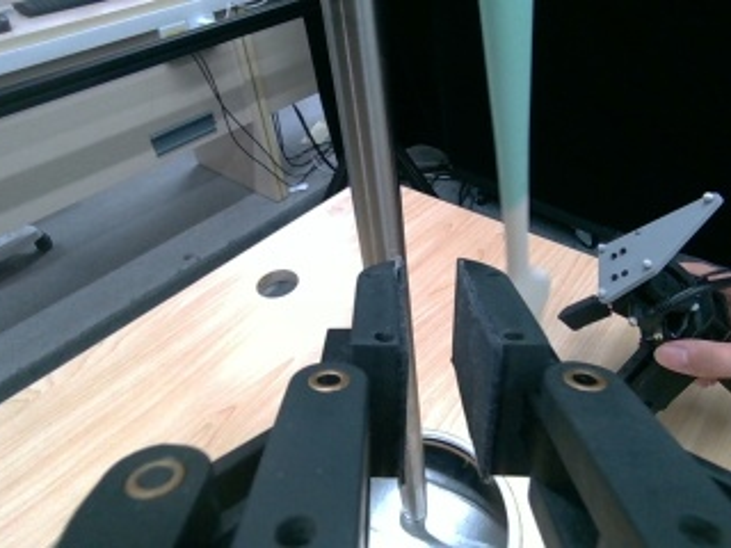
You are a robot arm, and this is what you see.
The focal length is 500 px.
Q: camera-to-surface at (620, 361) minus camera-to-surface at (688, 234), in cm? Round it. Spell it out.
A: Fourteen centimetres.
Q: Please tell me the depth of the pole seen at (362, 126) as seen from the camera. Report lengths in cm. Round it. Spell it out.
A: Sixteen centimetres.
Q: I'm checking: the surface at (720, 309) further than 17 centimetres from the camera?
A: Yes.
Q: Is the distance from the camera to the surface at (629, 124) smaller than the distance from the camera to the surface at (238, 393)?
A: No.
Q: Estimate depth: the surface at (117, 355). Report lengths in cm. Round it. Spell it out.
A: Fifty-three centimetres.
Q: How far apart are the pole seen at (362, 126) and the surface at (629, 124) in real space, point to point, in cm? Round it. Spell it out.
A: One hundred nine centimetres.
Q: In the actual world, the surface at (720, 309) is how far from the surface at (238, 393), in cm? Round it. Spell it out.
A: Forty centimetres.
